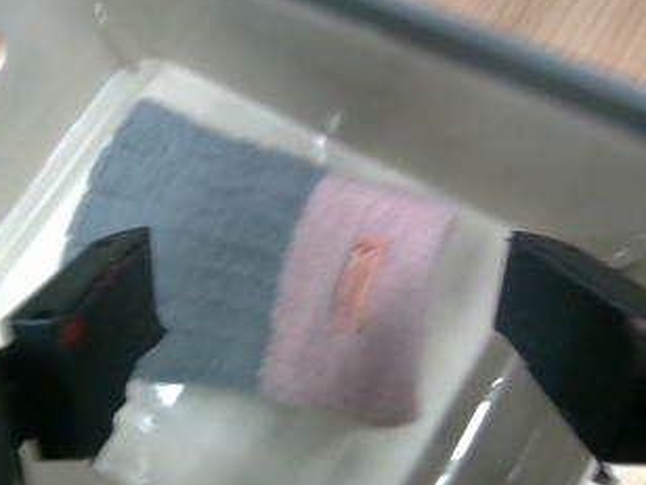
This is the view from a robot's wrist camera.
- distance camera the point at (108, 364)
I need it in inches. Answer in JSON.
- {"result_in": 3.0}
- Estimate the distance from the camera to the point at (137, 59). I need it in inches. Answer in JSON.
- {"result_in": 9.2}
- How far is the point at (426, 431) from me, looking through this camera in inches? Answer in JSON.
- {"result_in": 6.8}
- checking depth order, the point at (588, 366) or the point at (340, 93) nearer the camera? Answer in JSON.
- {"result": "point at (588, 366)"}
